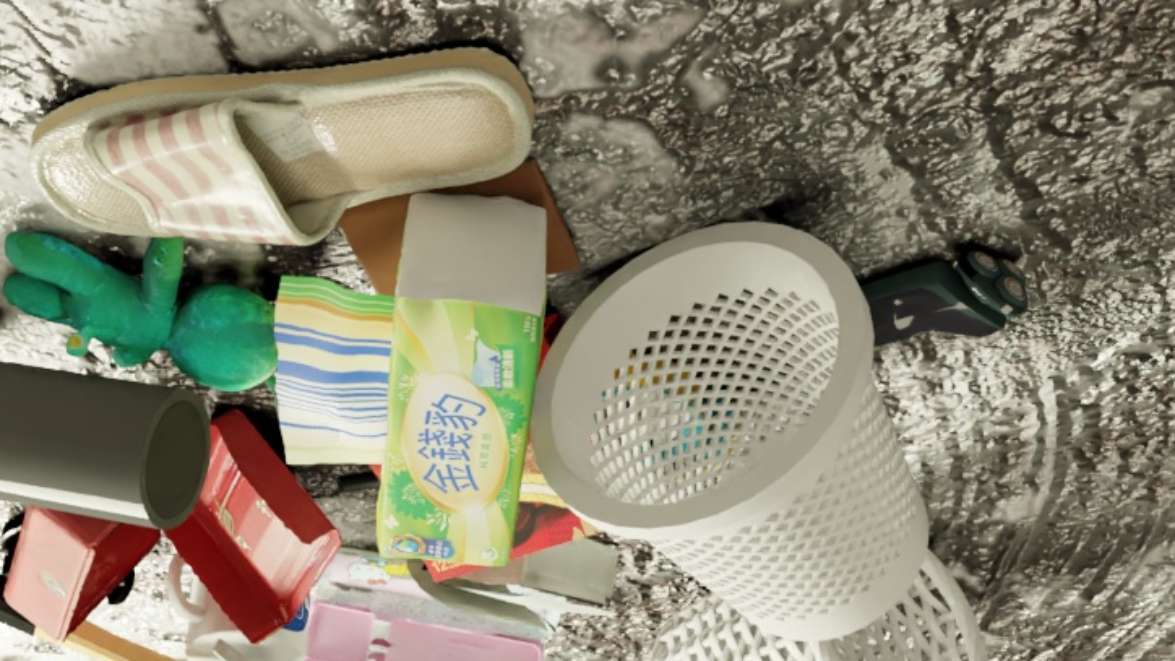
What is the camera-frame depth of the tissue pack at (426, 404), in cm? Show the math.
Edges: (438, 193), (440, 569)
Real size across the line of sight ≈ 20.8 cm
Size in the image = √((440 - 438)² + (569 - 193)²) = 376 px
Focal length ≈ 1490 px
Distance = focal length × real size / size in the image = 1490 × 20.8 / 376 = 82.4 cm
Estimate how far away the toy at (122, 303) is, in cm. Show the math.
Edges: (3, 284), (277, 350)
Real size across the line of sight ≈ 16.5 cm
Size in the image = √((277 - 3)² + (350 - 284)²) = 282 px
Distance = focal length × real size / size in the image = 1490 × 16.5 / 282 = 87.2 cm
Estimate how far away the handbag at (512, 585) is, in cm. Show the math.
Edges: (420, 588), (618, 556)
Real size across the line of sight ≈ 14.7 cm
Size in the image = √((618 - 420)² + (588 - 556)²) = 201 px
Distance = focal length × real size / size in the image = 1490 × 14.7 / 201 = 109.0 cm
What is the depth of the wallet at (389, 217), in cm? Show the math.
Edges: (359, 266), (560, 212)
Real size across the line of sight ≈ 11.7 cm
Size in the image = √((560 - 359)² + (266 - 212)²) = 208 px
Distance = focal length × real size / size in the image = 1490 × 11.7 / 208 = 83.8 cm
